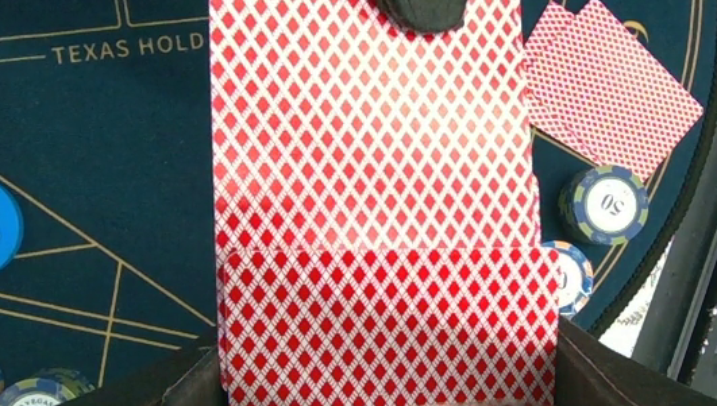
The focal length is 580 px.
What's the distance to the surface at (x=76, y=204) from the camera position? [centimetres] 28.9
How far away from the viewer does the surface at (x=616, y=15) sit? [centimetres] 30.8
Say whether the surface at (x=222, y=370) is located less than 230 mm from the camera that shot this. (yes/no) yes
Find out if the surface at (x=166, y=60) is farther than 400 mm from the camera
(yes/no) no
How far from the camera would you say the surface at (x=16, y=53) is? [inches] 11.5
